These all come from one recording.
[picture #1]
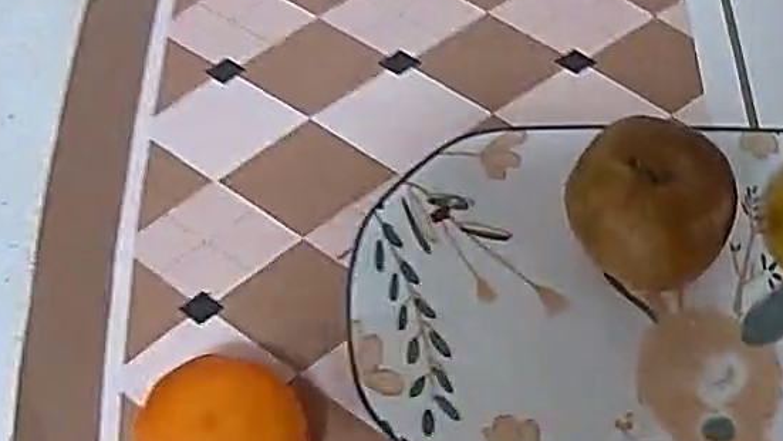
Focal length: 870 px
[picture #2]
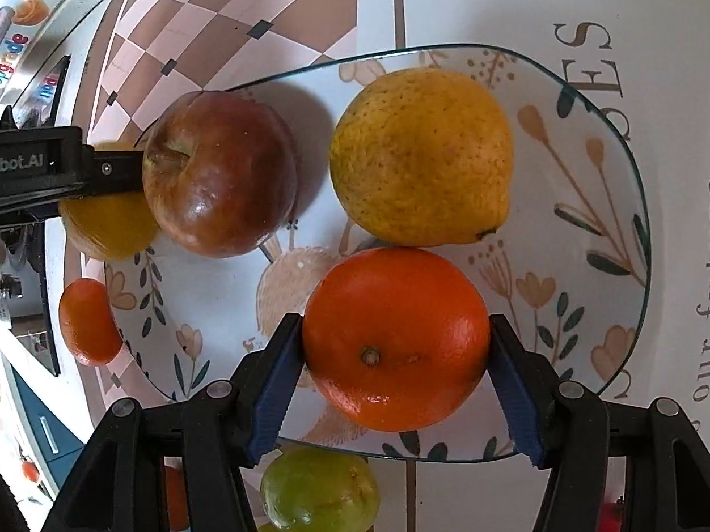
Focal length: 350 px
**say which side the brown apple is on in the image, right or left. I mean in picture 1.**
right

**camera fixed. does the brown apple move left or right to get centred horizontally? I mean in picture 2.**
right

